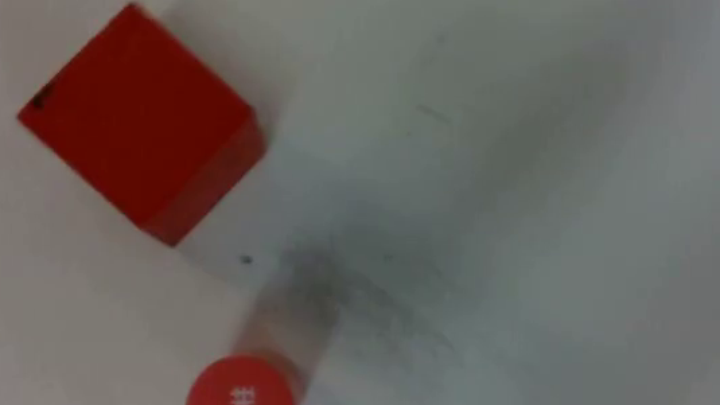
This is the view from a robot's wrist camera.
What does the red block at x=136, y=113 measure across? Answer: 0.062 m.
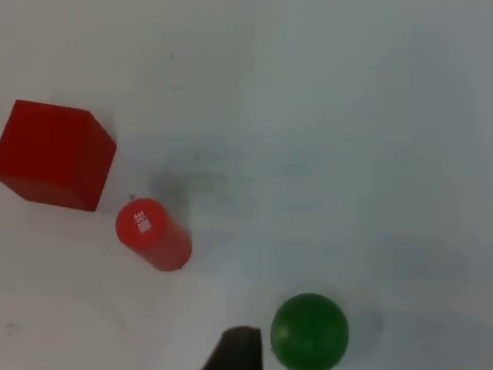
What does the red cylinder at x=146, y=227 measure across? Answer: 0.026 m.
